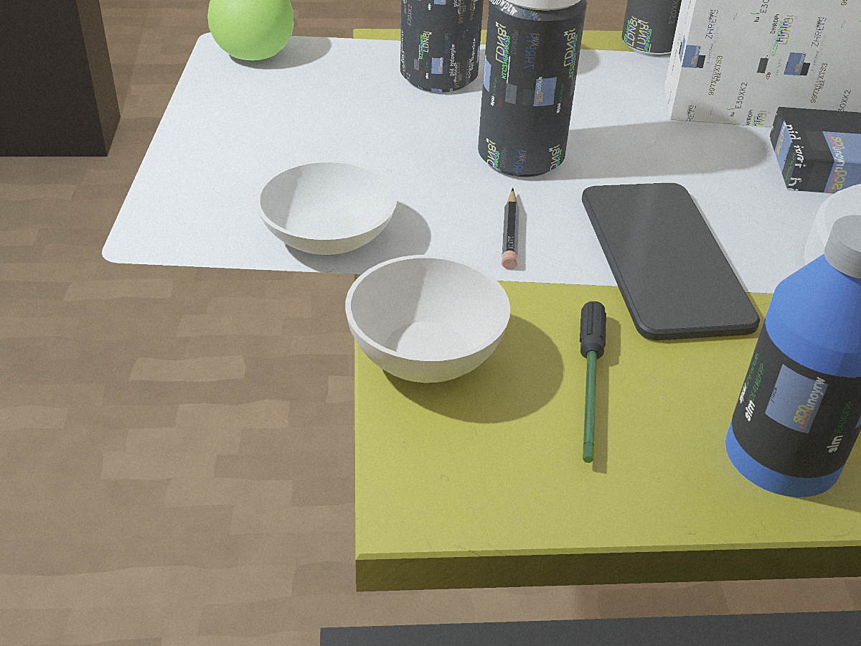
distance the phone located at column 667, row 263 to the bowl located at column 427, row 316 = 16.2 centimeters.
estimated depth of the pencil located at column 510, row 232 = 65.9 centimeters.
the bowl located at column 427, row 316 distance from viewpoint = 59.8 centimeters.
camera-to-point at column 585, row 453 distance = 51.7 centimeters.
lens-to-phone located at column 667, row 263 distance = 64.2 centimeters.
